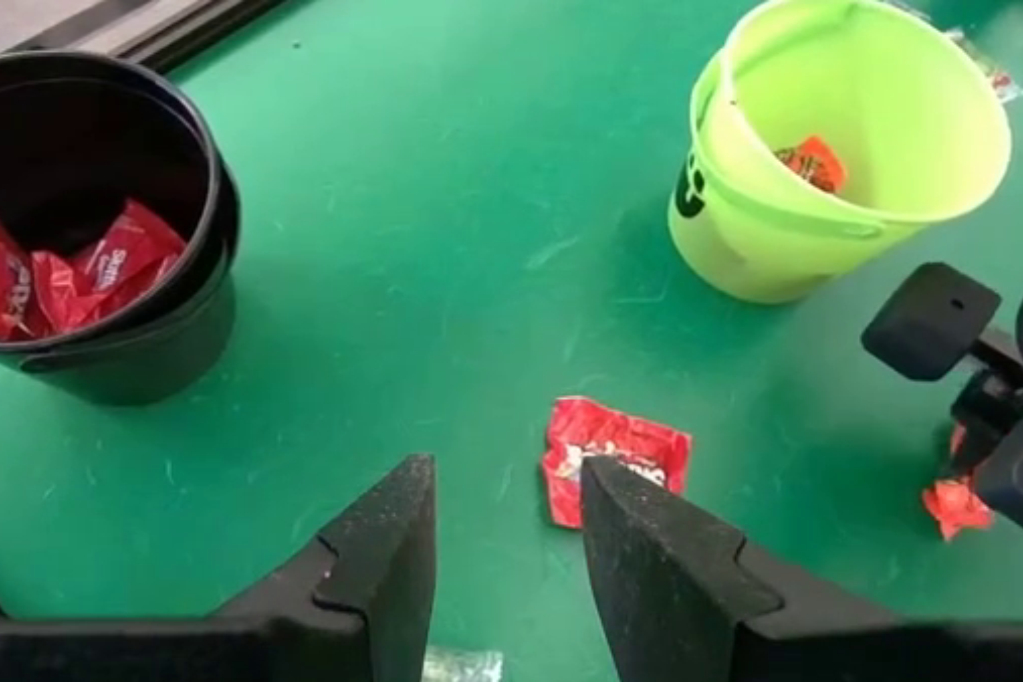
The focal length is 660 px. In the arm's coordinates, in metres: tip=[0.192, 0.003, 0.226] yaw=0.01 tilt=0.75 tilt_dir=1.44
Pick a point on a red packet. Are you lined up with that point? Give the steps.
Red packet: at (592, 430)
Going straight down, the gripper lands at: (413, 586)
Offset right in the image ≈ 0.095 m
Offset up in the image ≈ 0.081 m
Image right, in the arm's axes = (cos(yaw), sin(yaw)) = (cos(0.01), sin(0.01)) = (1.000, 0.010)
Image up, in the arm's axes = (-sin(yaw), cos(yaw)) = (-0.010, 1.000)
Move = offset right · image right + offset up · image up = 0.095 · (1.000, 0.010) + 0.081 · (-0.010, 1.000) = (0.094, 0.082) m
Goal = tip + move = (0.192, 0.003) + (0.094, 0.082) = (0.286, 0.085) m
Distance to move = √(0.094² + 0.082²) = 0.125 m
Lined up (within 0.02 m)? 0.125 ≥ 0.02, so no
